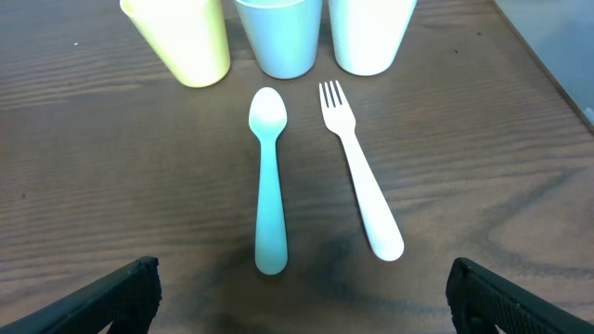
Which direction, right or left, do you sweep the yellow cup to get it farther from the gripper, as the camera sees it?
Options: right | left
left
If the gripper's shell got scuffed by the yellow cup, which side, right or left in the camera's view, would the scuff least likely be on?
Options: right | left
right
